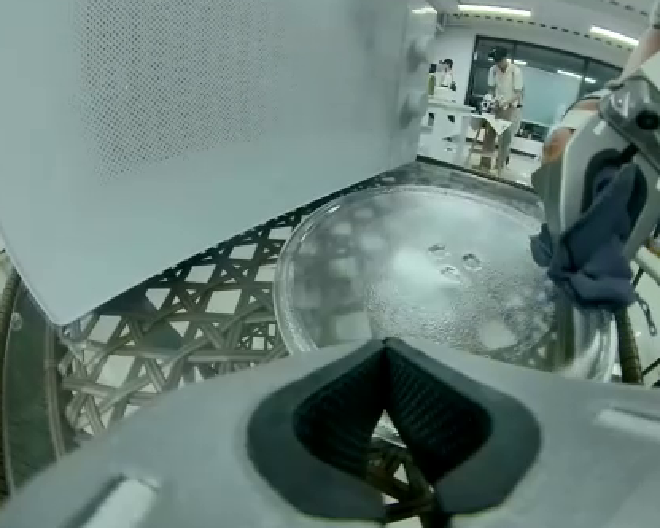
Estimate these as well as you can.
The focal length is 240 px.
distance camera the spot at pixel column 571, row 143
9.7 cm, roughly.
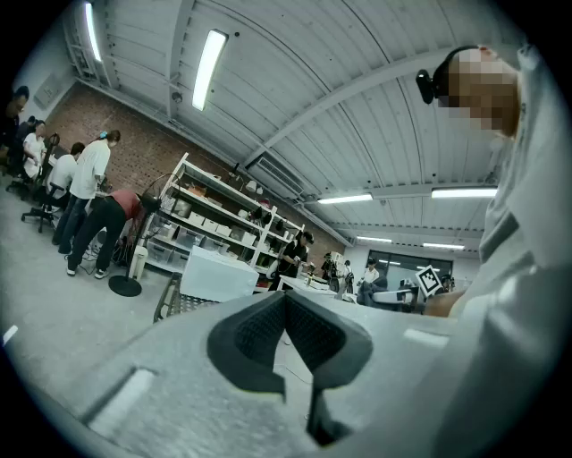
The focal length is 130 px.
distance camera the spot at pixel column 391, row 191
206.8 cm, roughly.
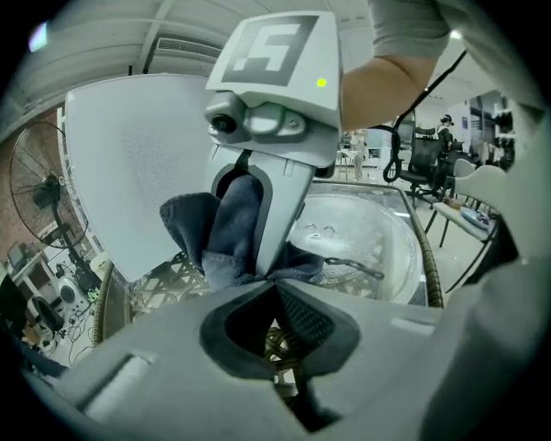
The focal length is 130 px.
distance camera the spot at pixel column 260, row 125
8.5 cm, roughly.
